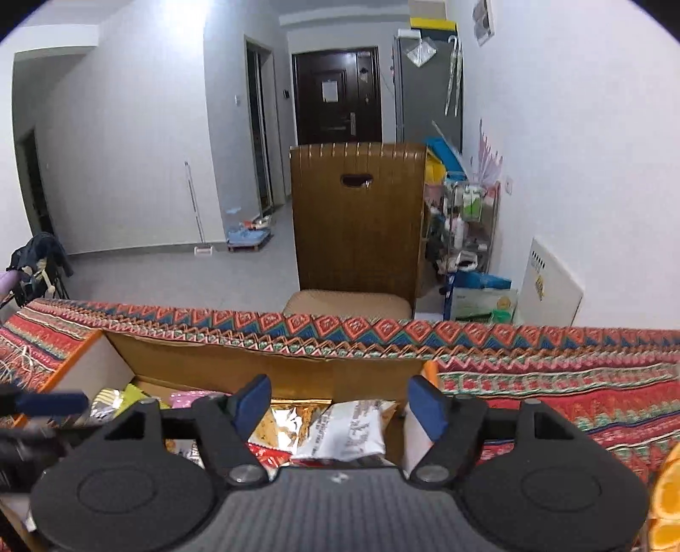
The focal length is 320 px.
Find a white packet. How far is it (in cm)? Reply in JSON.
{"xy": [353, 433], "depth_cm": 19.8}
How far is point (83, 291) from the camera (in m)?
2.17
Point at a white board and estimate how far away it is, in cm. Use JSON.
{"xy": [548, 285], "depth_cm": 90.8}
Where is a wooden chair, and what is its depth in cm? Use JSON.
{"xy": [359, 229], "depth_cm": 88.0}
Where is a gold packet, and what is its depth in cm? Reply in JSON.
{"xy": [289, 421], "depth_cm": 23.5}
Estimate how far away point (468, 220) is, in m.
1.48
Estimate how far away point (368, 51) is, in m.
3.12
